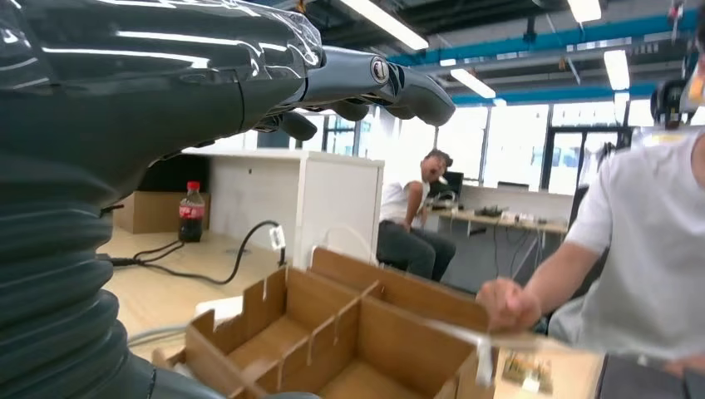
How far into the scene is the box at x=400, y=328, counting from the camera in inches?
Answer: ~9.4 in.
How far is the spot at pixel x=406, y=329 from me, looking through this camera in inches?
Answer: ~9.3 in.
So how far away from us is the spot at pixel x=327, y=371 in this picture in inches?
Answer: ~9.8 in.
